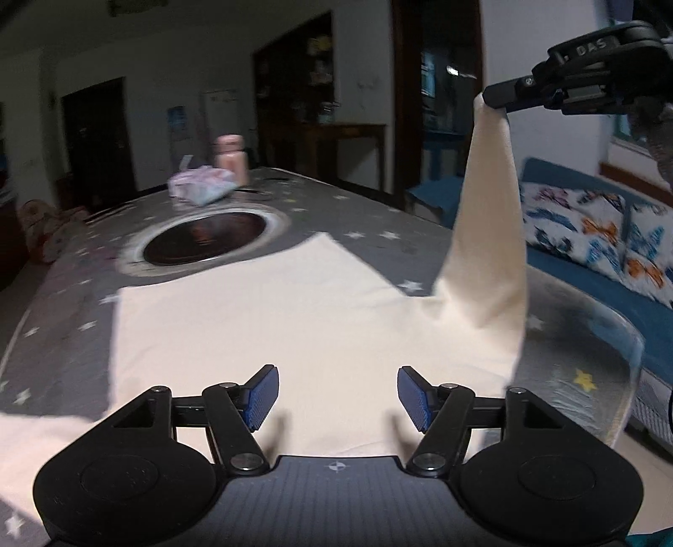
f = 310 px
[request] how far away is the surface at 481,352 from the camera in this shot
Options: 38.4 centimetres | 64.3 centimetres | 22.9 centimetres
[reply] 22.9 centimetres
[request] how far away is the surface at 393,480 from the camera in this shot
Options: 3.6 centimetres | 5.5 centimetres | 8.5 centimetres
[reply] 5.5 centimetres
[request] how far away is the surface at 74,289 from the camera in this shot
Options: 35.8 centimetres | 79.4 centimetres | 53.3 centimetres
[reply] 35.8 centimetres
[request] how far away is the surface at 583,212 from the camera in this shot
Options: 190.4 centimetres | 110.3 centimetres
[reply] 110.3 centimetres
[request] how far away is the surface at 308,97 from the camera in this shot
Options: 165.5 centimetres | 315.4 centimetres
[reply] 315.4 centimetres
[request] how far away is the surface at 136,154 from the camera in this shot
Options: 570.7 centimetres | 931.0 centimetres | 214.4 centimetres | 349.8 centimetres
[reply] 349.8 centimetres
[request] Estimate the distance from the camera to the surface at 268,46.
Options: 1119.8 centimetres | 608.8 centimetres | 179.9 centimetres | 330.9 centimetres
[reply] 330.9 centimetres
